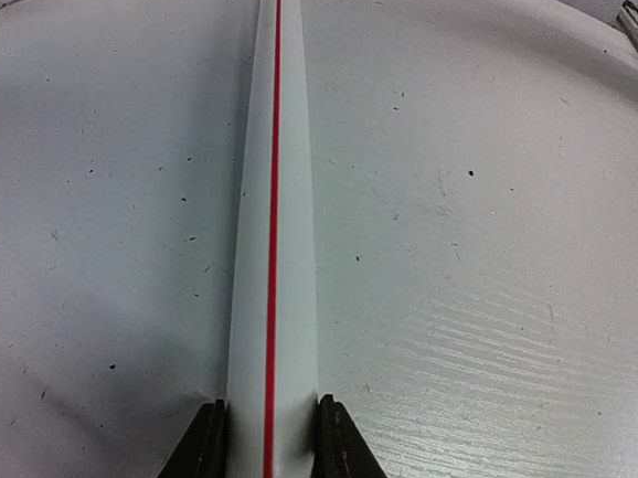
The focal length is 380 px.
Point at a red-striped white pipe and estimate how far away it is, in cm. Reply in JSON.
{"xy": [274, 324], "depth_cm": 10.5}
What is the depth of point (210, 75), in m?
0.18
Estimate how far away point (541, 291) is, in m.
0.11
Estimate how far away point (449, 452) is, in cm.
9.0
